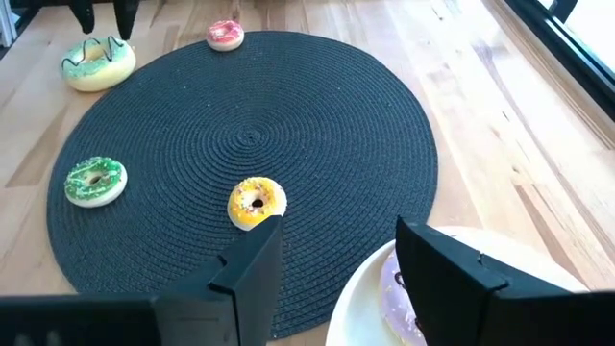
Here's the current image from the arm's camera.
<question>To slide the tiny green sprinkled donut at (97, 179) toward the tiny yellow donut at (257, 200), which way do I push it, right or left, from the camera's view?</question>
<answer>right</answer>
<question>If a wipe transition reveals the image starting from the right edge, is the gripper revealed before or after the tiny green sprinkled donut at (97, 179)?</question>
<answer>before</answer>
